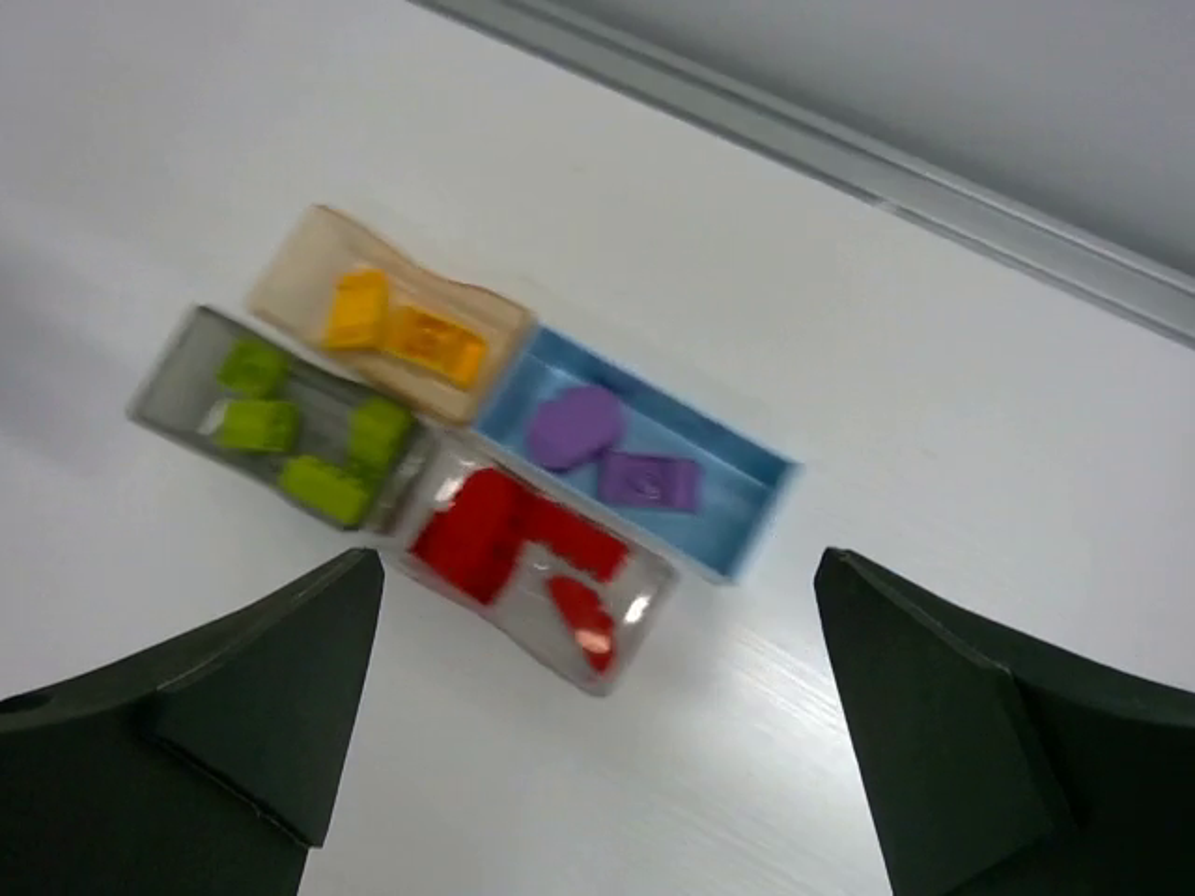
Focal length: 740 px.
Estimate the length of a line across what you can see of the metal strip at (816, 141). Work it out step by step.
True span ~ 4.1 cm
Endpoints: (803, 173), (826, 120)
Span in pixels = sqrt((826 - 803)**2 + (173 - 120)**2) = 58 px
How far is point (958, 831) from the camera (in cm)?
9.1
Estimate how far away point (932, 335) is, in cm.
47.0
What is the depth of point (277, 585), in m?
0.465
